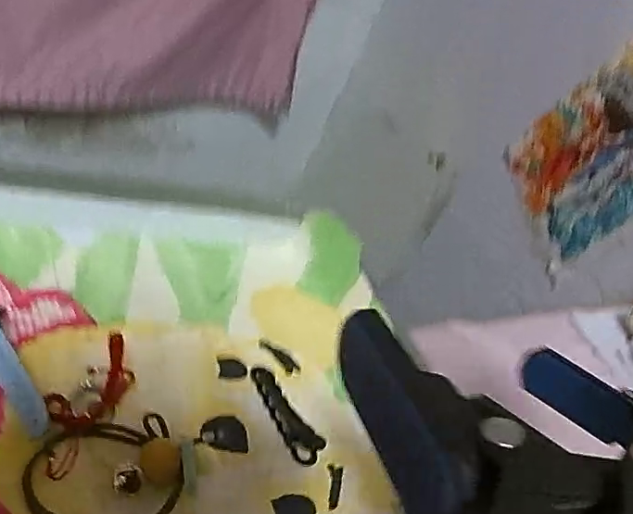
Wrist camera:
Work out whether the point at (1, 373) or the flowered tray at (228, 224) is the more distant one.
the flowered tray at (228, 224)
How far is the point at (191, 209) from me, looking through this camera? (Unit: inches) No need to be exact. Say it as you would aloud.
thirteen inches
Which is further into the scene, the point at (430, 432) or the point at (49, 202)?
the point at (49, 202)
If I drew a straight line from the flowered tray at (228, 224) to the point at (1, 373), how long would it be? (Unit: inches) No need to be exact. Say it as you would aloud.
seven inches
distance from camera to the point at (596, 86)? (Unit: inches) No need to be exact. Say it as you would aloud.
thirty-five inches
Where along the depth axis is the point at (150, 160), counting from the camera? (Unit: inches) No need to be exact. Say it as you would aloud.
fifty-two inches
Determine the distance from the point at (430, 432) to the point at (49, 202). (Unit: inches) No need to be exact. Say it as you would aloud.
ten inches
